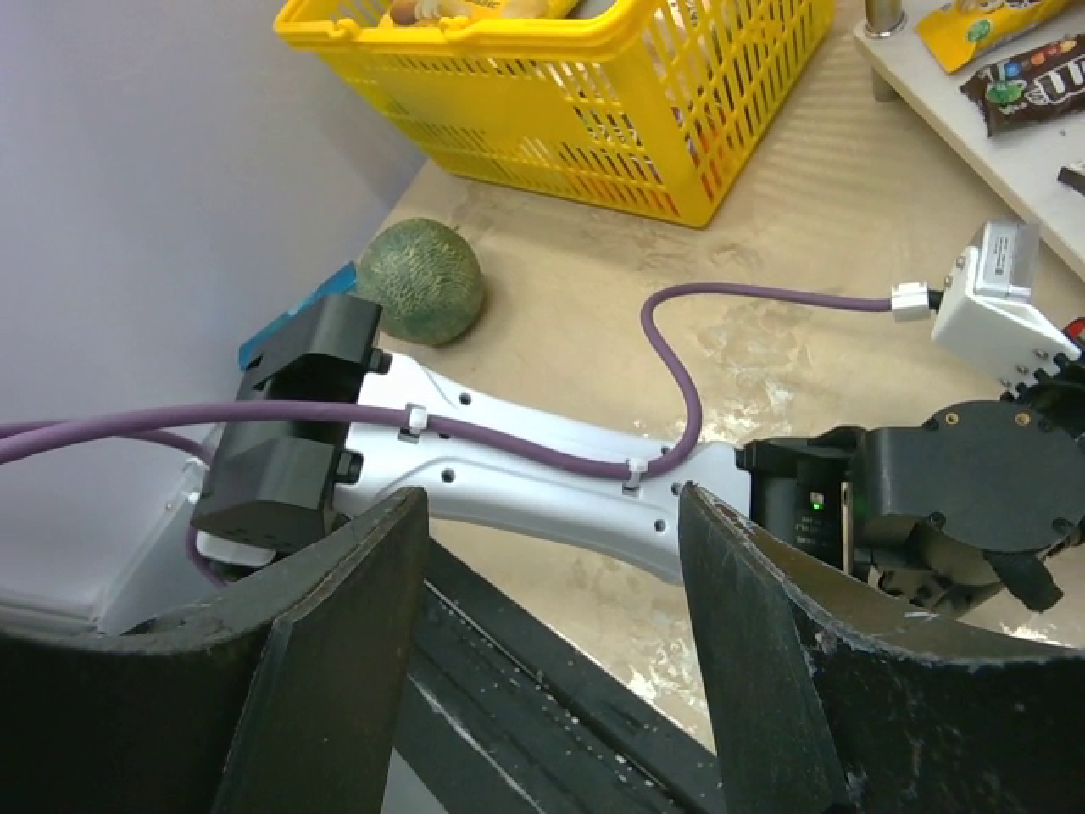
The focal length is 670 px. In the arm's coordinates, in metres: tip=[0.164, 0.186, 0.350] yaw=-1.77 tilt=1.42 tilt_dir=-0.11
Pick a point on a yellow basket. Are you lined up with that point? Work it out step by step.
Yellow basket: pixel (634, 109)
Spot straight below the gripper: (815, 686)
Error right in the picture ≈ -0.025 m
Error up in the picture ≈ 0.354 m
Picture right, in the arm's axes = (cos(yaw), sin(yaw)) = (cos(-1.77), sin(-1.77)) = (-0.198, -0.980)
Picture up, in the arm's axes = (-sin(yaw), cos(yaw)) = (0.980, -0.198)
Move = error right * picture right + error up * picture up = -0.025 * (-0.198, -0.980) + 0.354 * (0.980, -0.198) = (0.352, -0.046) m
New position = tip + move = (0.164, 0.186) + (0.352, -0.046) = (0.516, 0.140) m
Distance to move = sqrt(0.352^2 + (-0.046)^2) = 0.355 m
Lined up (within 0.02 m)? 0.355 >= 0.02, so no
